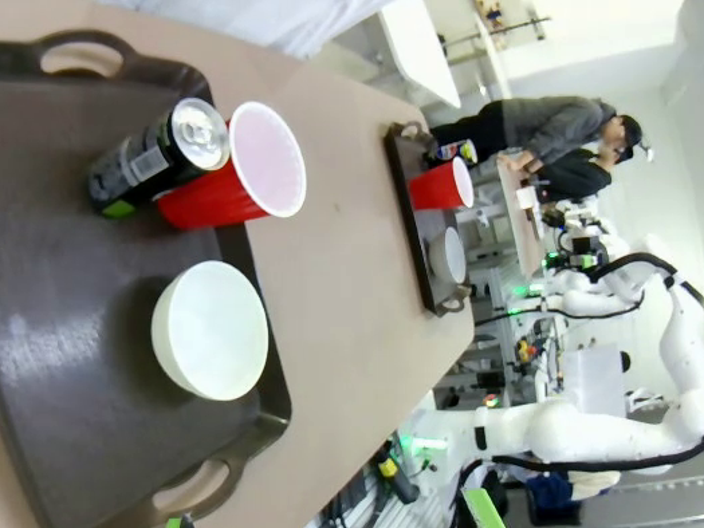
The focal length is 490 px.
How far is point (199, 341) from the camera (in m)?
0.37
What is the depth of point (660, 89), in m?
3.49
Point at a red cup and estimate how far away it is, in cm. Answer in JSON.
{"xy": [444, 188], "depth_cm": 88.9}
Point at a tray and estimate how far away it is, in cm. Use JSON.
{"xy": [62, 282], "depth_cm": 32.5}
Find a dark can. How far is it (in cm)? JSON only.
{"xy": [184, 145], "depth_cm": 29.0}
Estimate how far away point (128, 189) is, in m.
0.33
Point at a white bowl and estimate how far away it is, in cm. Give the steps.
Location: (208, 324)
Endpoints: (209, 261), (209, 398)
Apparent size = 398 − 261 = 137 px
Actual size ≈ 10.7 cm
Depth = focal length × actual size / apparent size = 490 × 10.7 / 137 = 38.3 cm
